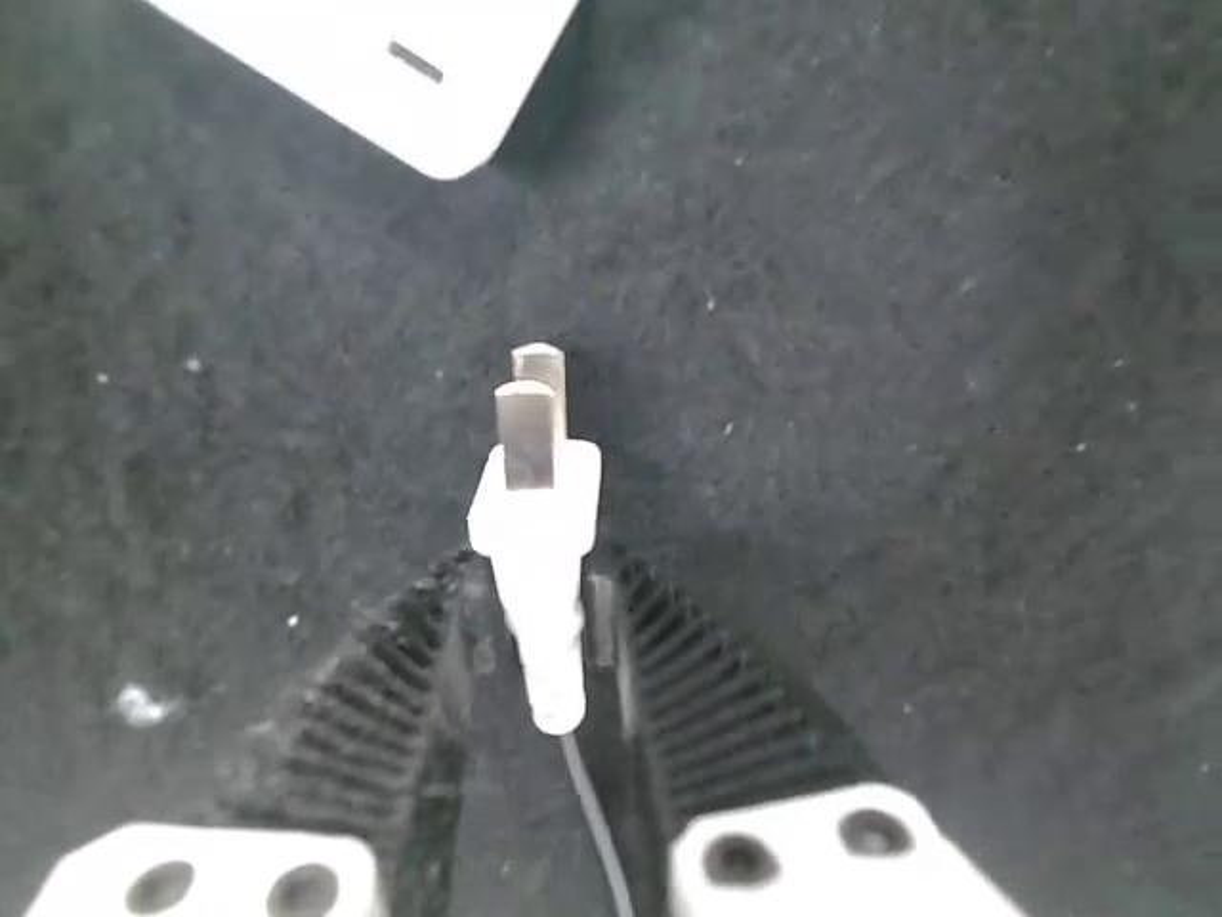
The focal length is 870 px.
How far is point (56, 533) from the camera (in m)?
0.114
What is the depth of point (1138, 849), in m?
0.145
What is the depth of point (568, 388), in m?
0.112
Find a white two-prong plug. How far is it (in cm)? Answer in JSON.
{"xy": [535, 507], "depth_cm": 10.2}
